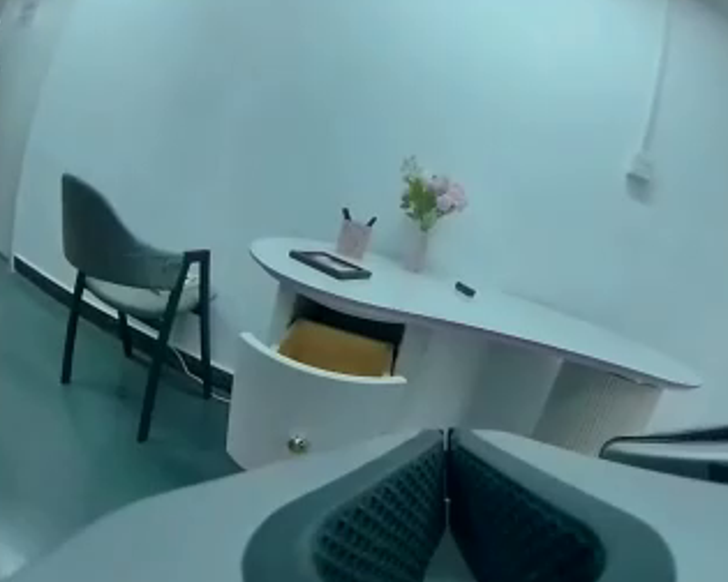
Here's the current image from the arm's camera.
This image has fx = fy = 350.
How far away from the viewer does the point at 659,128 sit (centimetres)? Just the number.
94.8
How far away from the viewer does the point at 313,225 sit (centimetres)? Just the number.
132.5
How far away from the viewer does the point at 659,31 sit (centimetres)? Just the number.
86.5
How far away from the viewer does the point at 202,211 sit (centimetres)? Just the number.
143.5
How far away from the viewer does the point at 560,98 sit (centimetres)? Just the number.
103.2
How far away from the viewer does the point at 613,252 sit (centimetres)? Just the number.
107.6
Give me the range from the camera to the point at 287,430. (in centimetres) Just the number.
51.7
